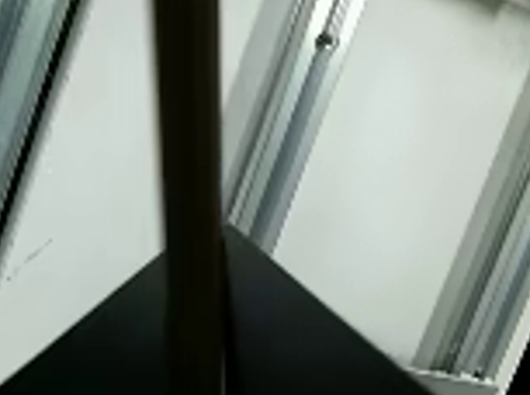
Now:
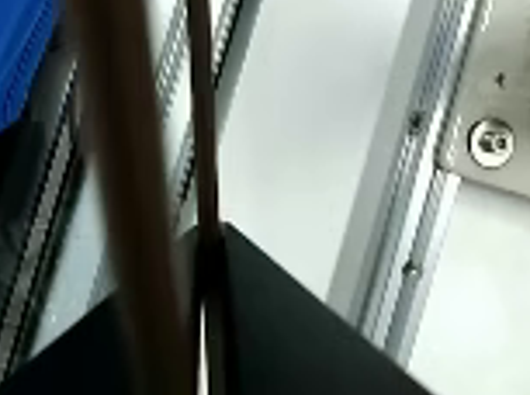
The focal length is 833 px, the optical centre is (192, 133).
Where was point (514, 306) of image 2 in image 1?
[431, 98]
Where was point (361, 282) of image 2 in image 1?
[274, 58]
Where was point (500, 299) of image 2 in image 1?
[417, 90]
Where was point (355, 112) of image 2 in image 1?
out of view
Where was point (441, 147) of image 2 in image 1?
out of view
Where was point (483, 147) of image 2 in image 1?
out of view
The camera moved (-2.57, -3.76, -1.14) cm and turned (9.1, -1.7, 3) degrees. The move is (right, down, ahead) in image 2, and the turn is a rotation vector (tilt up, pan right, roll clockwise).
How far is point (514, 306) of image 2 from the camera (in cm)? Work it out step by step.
Match in image 1: (431, 98)
Lens distortion: small
Corrected for the turn = (431, 98) rotated by (-9.1, 1.7, -3) degrees = (461, 218)
Parallax in y = 218 − 306 = -88 px
Pixels from centre = 218 − 133 = 85 px
Depth = (focal length × move down − pixels from centre × move ahead) ÷ parallax = (833 × (-3.76) − 85 × (-1.14)) ÷ (-88) = (-3132.08 − (-96.9)) ÷ (-88) = -3035.18 ÷ (-88) = 34.5 cm
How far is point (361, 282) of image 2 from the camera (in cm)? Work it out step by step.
Match in image 1: (274, 58)
Lens distortion: small
Corrected for the turn = (274, 58) rotated by (-9.1, 1.7, -3) degrees = (298, 186)
Parallax in y = 186 − 282 = -96 px
Pixels from centre = 186 − 133 = 53 px
Depth = (focal length × move down − pixels from centre × move ahead) ÷ parallax = (833 × (-3.76) − 53 × (-1.14)) ÷ (-96) = (-3132.08 − (-60.42)) ÷ (-96) = -3071.66 ÷ (-96) = 32.0 cm
